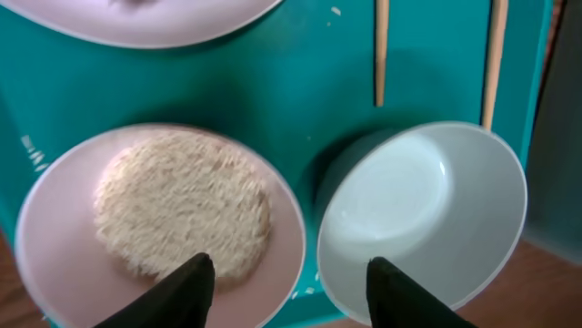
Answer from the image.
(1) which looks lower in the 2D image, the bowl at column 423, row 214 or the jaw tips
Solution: the jaw tips
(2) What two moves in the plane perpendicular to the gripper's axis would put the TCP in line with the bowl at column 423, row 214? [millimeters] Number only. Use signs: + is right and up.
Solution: 92, -49
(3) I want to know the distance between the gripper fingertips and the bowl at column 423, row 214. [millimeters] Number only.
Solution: 143
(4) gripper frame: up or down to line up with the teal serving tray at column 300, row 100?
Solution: up
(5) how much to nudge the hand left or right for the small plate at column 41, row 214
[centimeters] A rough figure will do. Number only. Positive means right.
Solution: -10
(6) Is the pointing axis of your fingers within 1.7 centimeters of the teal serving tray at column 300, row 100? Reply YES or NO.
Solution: NO
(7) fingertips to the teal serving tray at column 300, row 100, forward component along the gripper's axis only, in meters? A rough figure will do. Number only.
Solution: 0.10
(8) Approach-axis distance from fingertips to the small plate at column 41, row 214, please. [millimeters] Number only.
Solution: 29
